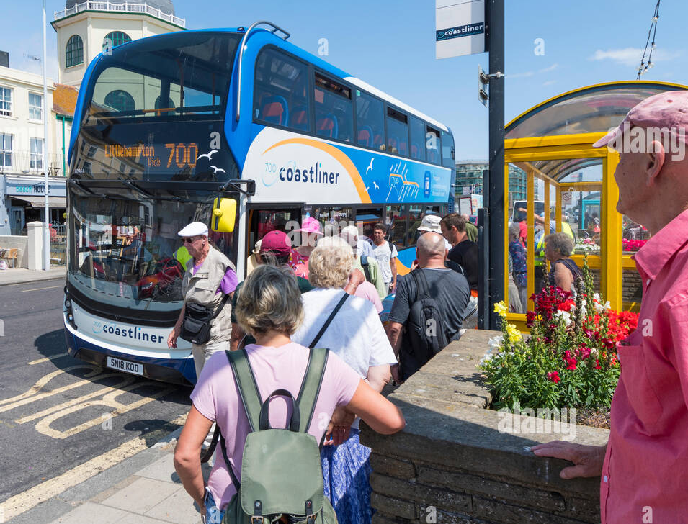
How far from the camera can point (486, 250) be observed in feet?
18.5

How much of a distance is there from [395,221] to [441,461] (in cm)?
985

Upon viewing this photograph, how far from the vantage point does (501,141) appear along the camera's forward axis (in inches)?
191

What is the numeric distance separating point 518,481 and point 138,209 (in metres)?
5.68

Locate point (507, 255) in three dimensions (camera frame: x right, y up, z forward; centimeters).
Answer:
(171, 6, 599)

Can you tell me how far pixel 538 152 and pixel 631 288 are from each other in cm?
458

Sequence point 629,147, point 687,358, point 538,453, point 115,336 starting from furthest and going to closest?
point 115,336 > point 538,453 > point 629,147 > point 687,358

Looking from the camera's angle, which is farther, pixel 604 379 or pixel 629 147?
pixel 604 379

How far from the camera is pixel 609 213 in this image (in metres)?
5.73

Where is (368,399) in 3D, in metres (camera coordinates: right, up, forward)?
(0.10, -0.55, 2.23)

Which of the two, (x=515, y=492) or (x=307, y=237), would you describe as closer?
(x=515, y=492)

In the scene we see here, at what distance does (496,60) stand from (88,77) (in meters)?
5.54

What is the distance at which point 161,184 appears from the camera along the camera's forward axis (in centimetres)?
653

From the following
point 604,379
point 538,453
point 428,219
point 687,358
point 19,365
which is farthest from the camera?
point 19,365

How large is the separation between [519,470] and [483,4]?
3890mm

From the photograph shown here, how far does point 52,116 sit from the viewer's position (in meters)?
34.8

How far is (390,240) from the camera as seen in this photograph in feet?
38.3

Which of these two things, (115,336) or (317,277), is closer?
(317,277)

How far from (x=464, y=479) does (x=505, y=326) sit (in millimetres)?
1280

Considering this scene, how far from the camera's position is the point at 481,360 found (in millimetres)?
3609

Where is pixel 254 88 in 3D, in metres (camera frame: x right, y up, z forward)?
(-1.13, 2.19, 7.10)

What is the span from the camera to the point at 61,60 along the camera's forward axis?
43820 mm

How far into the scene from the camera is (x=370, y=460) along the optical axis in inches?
102
